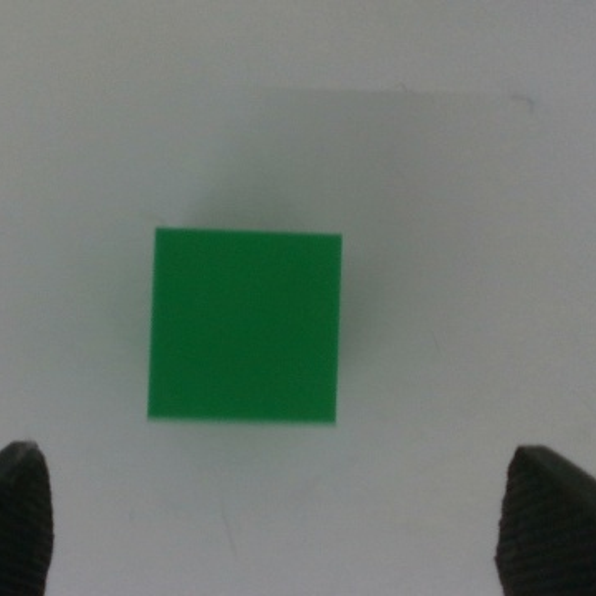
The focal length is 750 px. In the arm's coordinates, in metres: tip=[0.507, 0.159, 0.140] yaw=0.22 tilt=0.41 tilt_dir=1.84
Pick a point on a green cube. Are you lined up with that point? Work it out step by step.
Green cube: at (247, 325)
Where the gripper would land: (267, 432)
Error right in the picture: about -0.005 m
Error up in the picture: about 0.028 m
Picture right, in the arm's axes = (cos(yaw), sin(yaw)) = (cos(0.22), sin(0.22)) = (0.976, 0.218)
Picture up, in the arm's axes = (-sin(yaw), cos(yaw)) = (-0.218, 0.976)
Move = error right * picture right + error up * picture up = -0.005 * (0.976, 0.218) + 0.028 * (-0.218, 0.976) = (-0.011, 0.026) m
Target = tip + move = (0.507, 0.159) + (-0.011, 0.026) = (0.496, 0.185) m
Distance to move = sqrt((-0.011)^2 + 0.026^2) = 0.028 m
Lined up (within 0.02 m)? 0.028 >= 0.02, so no
